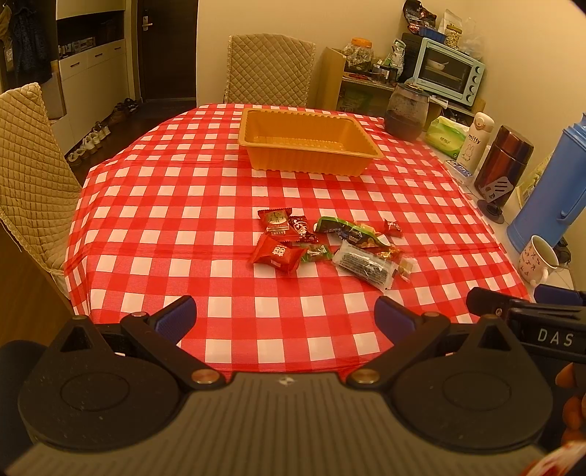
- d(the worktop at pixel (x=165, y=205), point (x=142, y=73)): 10.6 feet
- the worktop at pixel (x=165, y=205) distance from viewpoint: 1.4 feet
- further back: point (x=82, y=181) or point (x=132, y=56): Point (x=132, y=56)
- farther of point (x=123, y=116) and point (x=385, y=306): Point (x=123, y=116)
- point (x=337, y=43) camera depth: 4.2 feet
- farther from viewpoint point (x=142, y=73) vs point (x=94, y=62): Point (x=142, y=73)
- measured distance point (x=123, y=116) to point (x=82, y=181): 3.6 feet
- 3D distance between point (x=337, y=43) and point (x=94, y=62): 7.2 feet
